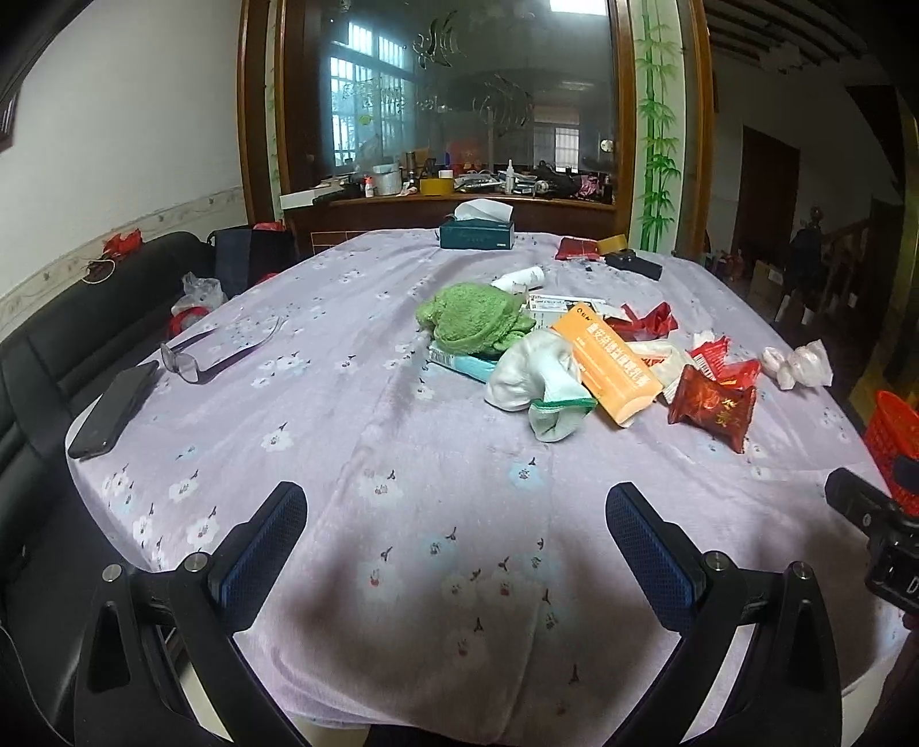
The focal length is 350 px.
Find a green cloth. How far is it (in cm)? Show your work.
Location: (476, 319)
Edges: (437, 346), (510, 293)
Apparent size = √((510 − 437)² + (346 − 293)²) = 90 px
True size ≈ 7.3 cm
Depth = focal length × true size ÷ apparent size = 350 × 7.3 ÷ 90 = 28.4 cm
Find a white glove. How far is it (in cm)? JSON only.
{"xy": [533, 378], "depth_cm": 21.7}
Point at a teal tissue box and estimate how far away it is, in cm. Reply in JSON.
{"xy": [476, 232], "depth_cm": 66.2}
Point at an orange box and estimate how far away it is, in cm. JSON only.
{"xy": [608, 365], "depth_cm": 24.9}
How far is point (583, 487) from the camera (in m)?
0.20
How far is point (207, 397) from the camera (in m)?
0.28
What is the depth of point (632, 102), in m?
0.68
